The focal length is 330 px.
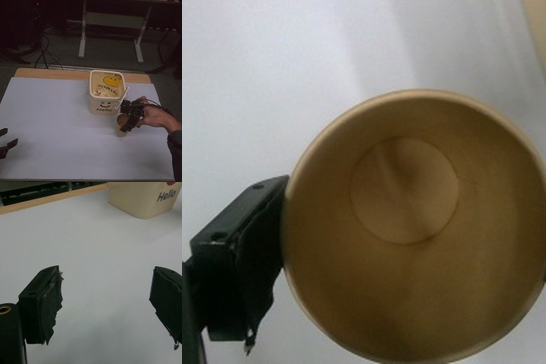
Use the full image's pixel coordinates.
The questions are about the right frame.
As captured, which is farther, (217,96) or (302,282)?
(217,96)

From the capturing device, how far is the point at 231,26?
192mm

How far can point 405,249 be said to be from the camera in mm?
151

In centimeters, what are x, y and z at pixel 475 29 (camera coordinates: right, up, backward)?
(6.3, 8.5, -18.1)

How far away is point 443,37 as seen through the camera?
0.18m

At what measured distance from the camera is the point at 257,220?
7.2cm

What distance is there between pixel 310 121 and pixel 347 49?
0.155 ft

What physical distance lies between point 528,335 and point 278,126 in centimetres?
20.4

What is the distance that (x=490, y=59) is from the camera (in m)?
0.18

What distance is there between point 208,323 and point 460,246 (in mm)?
84

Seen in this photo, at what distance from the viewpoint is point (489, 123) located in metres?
0.07

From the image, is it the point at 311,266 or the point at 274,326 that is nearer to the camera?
the point at 311,266

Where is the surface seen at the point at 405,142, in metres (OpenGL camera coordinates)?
(0.019, 0.019, -0.151)

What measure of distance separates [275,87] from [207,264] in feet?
0.49

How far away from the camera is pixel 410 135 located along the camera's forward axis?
14.1cm

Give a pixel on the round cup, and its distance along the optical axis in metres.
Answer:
(419, 228), 0.159 metres

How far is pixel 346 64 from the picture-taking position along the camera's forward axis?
0.19m

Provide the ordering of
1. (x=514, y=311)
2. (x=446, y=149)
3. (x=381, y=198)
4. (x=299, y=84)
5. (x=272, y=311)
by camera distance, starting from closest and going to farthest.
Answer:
(x=514, y=311), (x=446, y=149), (x=381, y=198), (x=299, y=84), (x=272, y=311)
